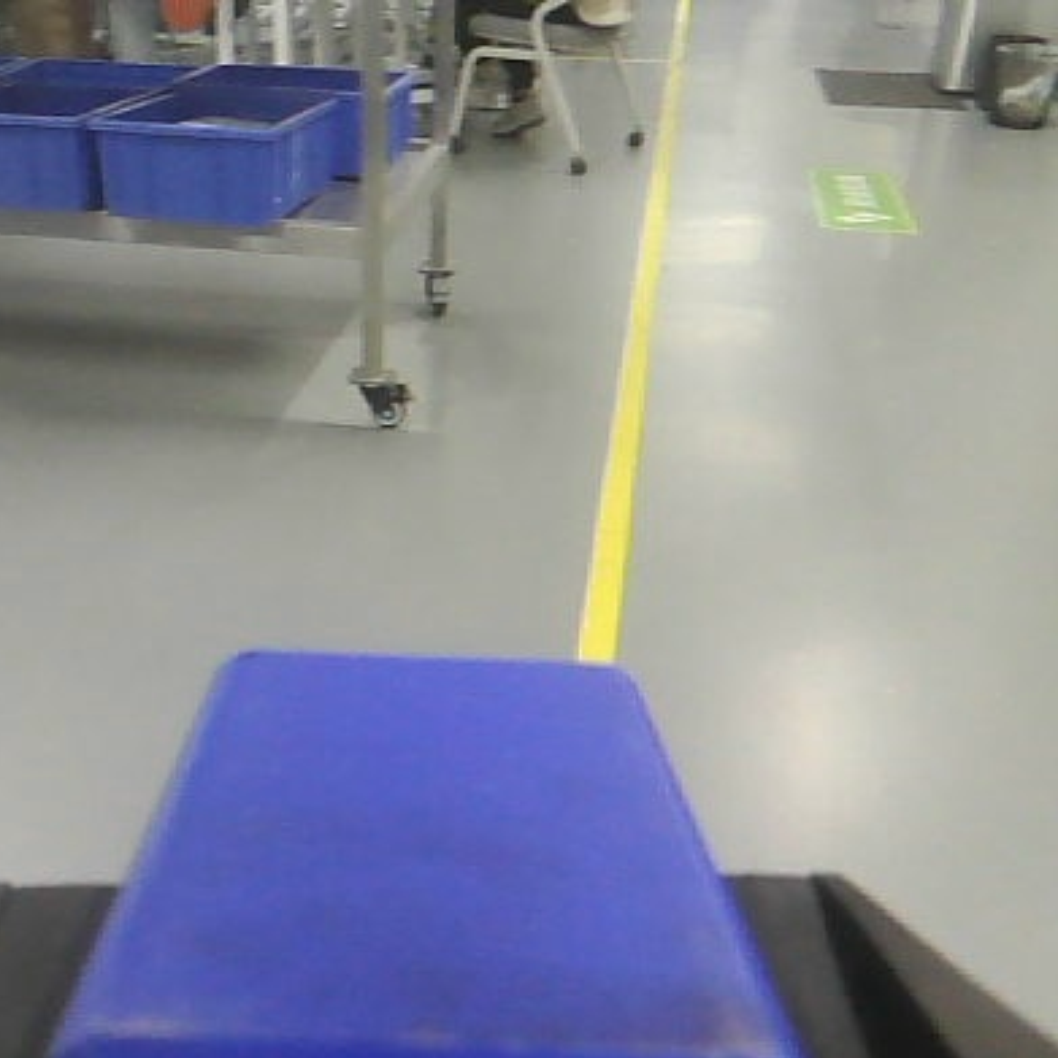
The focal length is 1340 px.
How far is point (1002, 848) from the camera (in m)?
1.637
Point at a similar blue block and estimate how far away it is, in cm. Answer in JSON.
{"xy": [426, 1026], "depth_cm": 7.5}
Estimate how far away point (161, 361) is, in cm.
295.1
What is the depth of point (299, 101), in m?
2.742
